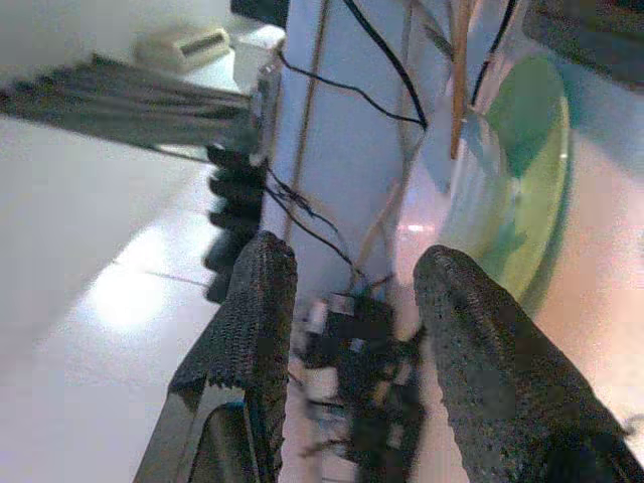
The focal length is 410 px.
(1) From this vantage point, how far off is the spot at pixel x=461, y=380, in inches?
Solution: Roughly 3.0in from the viewpoint.
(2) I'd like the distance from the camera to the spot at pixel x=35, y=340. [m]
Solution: About 0.737m from the camera.
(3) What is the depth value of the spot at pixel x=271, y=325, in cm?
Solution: Around 7.1cm.
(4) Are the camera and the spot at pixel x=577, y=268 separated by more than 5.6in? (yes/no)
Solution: Yes.
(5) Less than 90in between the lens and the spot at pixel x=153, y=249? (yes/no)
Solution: Yes.
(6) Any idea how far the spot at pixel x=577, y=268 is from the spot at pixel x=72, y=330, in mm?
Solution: They're about 840mm apart.
